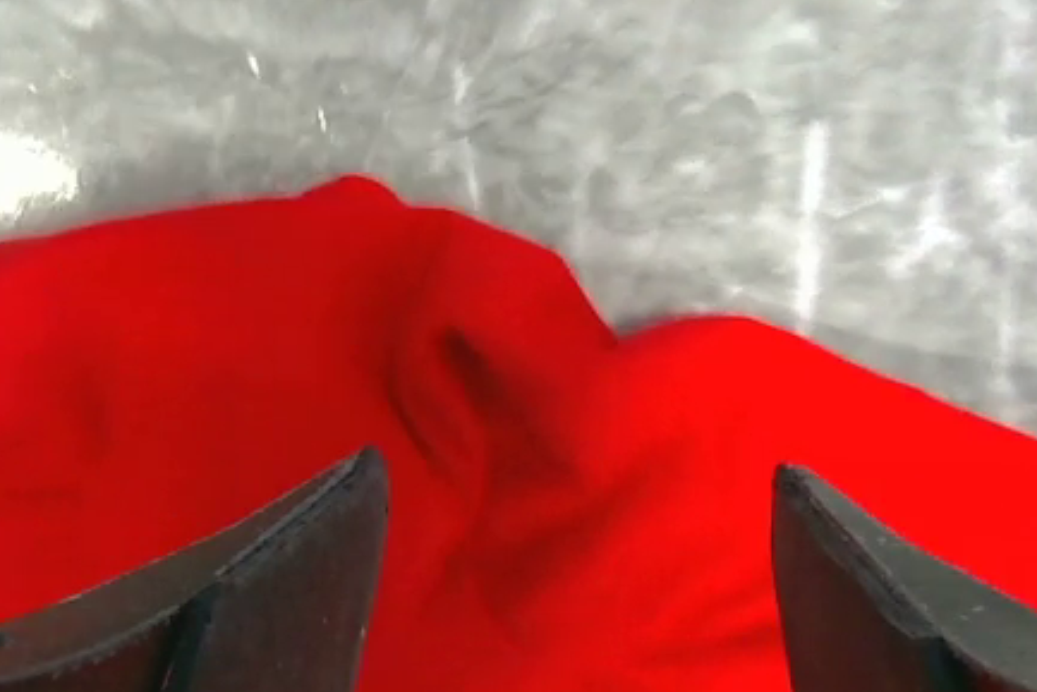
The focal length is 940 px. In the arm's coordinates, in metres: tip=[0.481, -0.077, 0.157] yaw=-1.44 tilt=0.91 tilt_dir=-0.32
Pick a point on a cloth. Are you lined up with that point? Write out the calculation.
Cloth: pixel (77, 401)
Where the gripper would land if lowered vertically: (368, 395)
Gap right in the image ≈ -0.071 m
Gap up in the image ≈ 0.002 m
Image right, in the arm's axes = (cos(yaw), sin(yaw)) = (cos(-1.44), sin(-1.44)) = (0.130, -0.991)
Image up, in the arm's axes = (-sin(yaw), cos(yaw)) = (0.991, 0.130)
Move = gap right * image right + gap up * image up = -0.071 * (0.130, -0.991) + 0.002 * (0.991, 0.130) = (-0.007, 0.071) m
New position = tip + move = (0.481, -0.077) + (-0.007, 0.071) = (0.474, -0.006) m
Length of the move = sqrt((-0.007)^2 + 0.071^2) = 0.071 m
Lined up (within 0.02 m)? 0.071 >= 0.02, so no
